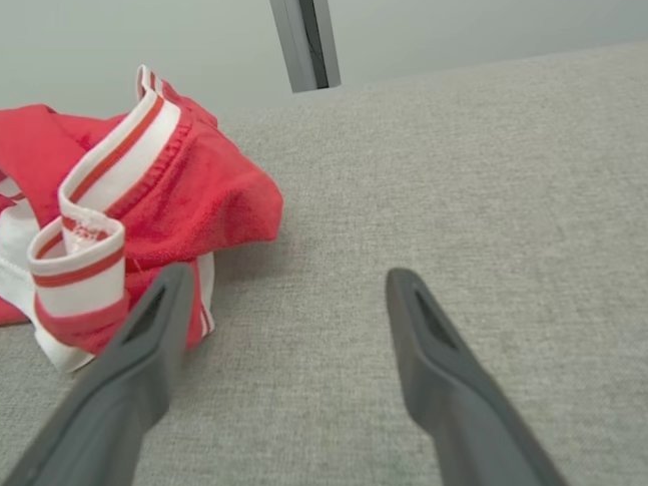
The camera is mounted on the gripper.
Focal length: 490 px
Prompt: Measure point 457,480 to point 458,46, straight line.
A) 0.388 m
B) 0.226 m
C) 0.666 m
Response: C)

Prompt: Tell me how far into the scene point 568,190 sits, measured from the camera.
A) 0.460 m
B) 0.220 m
Response: B)

Prompt: Does point 458,46 appear deeper in the image than point 520,221?
A) No
B) Yes
Response: B)

